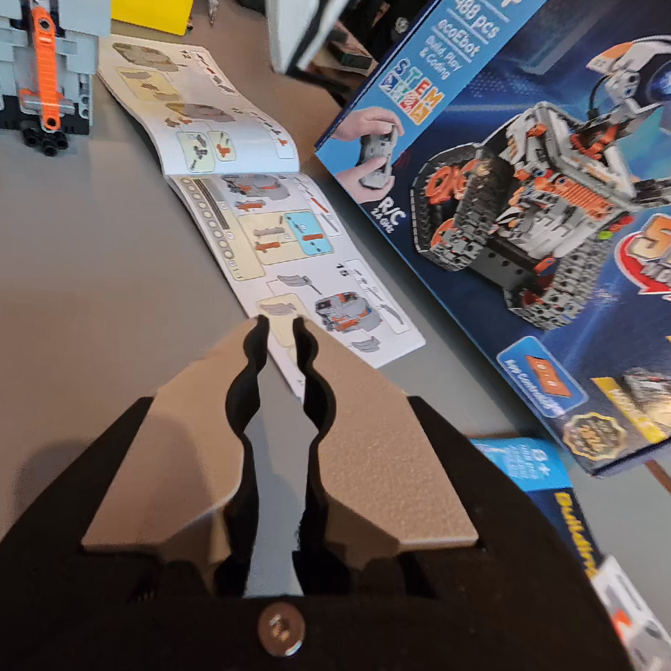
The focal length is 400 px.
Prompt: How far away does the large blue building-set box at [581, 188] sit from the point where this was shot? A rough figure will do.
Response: Looks like 11 inches.

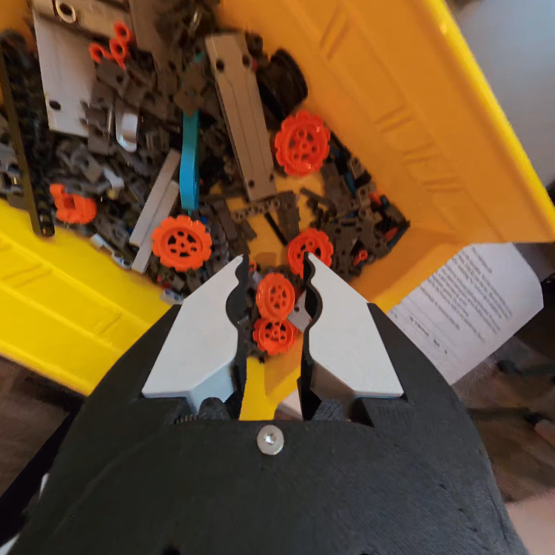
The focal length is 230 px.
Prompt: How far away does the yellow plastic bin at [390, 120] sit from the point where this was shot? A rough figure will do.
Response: Looks like 5 inches.

